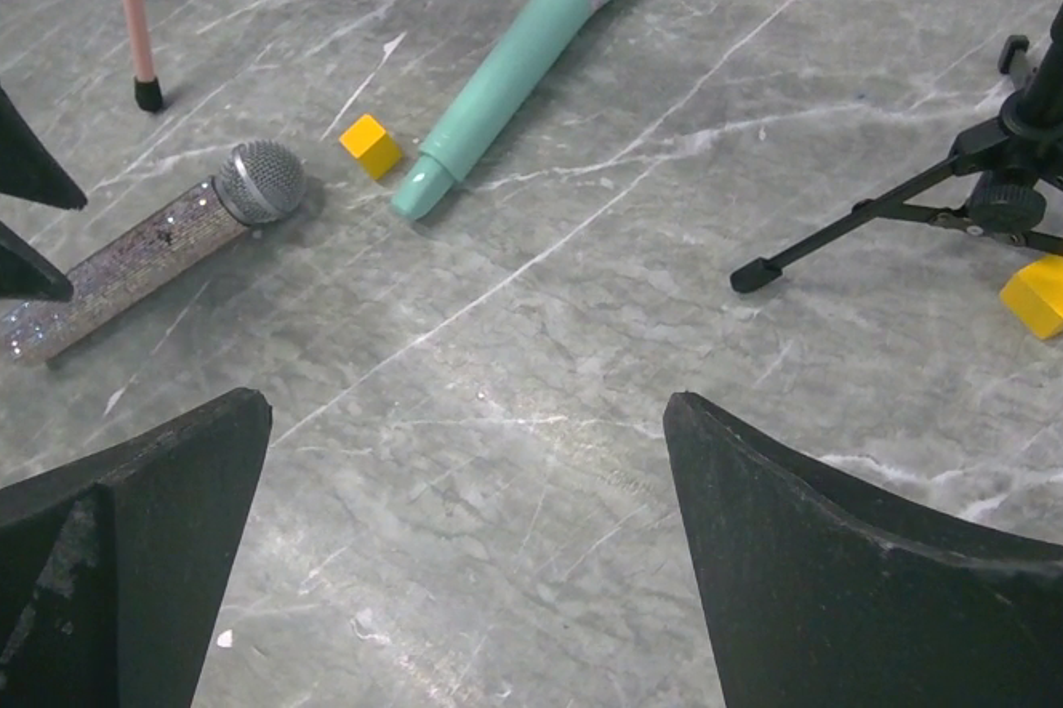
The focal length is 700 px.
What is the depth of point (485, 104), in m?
0.400
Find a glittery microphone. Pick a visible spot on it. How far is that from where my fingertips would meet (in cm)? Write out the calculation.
Where the fingertips would meet: pixel (461, 408), depth: about 14.9 cm
Glittery microphone: pixel (252, 194), depth: about 41.8 cm
Ahead = object depth - fingertip depth = 41.8 - 14.9 = 26.9 cm
Right of the fingertips: about -13.7 cm
Down from the fingertips: about -9.5 cm
Distance = sqrt(ahead^2 + right^2 + down^2) = sqrt(26.9^2 + (-13.7)^2 + (-9.5)^2) = 31.6 cm
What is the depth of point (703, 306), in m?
0.341
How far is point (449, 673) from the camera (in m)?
0.314
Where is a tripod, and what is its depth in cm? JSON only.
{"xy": [1028, 146], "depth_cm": 23.8}
